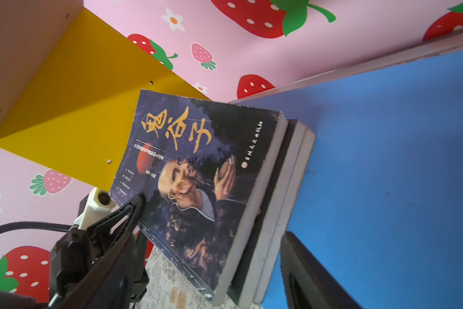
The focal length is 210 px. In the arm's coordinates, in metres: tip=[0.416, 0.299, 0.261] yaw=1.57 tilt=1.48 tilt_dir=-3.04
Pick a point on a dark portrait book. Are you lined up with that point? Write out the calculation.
Dark portrait book: pixel (199, 156)
Where the gripper would land if it went straight down: (330, 302)
Error right in the picture ~ -0.039 m
Error up in the picture ~ 0.104 m
Picture right, in the arm's axes = (cos(yaw), sin(yaw)) = (cos(1.57), sin(1.57)) = (0.001, 1.000)
Picture up, in the arm's axes = (-sin(yaw), cos(yaw)) = (-1.000, 0.001)
Move = error right * picture right + error up * picture up = -0.039 * (0.001, 1.000) + 0.104 * (-1.000, 0.001) = (-0.104, -0.039) m
Target = tip + move = (0.416, 0.299) + (-0.104, -0.039) = (0.312, 0.260) m
Distance to move = sqrt((-0.104)**2 + (-0.039)**2) = 0.111 m
Lined up (within 0.02 m)? 0.111 >= 0.02, so no
